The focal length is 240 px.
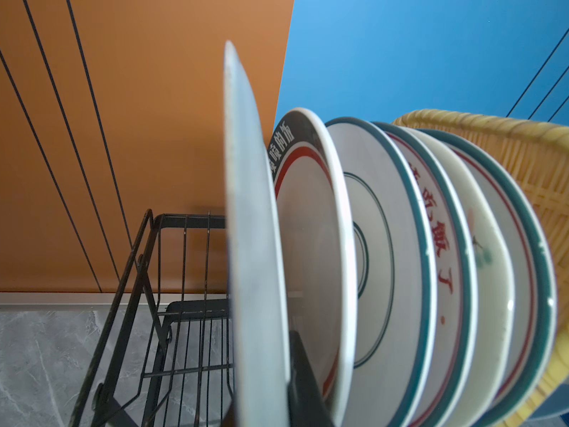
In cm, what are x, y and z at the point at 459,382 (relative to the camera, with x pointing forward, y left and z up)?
(9.7, -6.8, -6.1)

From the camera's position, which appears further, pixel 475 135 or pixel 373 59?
pixel 373 59

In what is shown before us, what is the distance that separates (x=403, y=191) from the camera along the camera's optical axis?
107 millimetres

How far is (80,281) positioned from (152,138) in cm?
32.2

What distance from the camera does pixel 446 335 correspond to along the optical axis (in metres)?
0.10

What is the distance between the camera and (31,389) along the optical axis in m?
0.32

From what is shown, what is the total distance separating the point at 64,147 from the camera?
0.28 meters

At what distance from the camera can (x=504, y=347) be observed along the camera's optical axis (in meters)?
0.10

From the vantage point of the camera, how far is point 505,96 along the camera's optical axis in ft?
1.06

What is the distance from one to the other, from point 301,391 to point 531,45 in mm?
429

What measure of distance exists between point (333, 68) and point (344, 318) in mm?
269

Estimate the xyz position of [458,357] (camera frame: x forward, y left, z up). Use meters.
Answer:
(0.098, -0.069, -0.053)

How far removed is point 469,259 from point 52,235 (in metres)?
0.50

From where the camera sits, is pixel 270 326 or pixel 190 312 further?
pixel 190 312

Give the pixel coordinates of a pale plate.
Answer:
(250, 221)

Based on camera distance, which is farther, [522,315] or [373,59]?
[373,59]

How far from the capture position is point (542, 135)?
134 millimetres

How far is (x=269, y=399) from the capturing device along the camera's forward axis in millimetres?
62
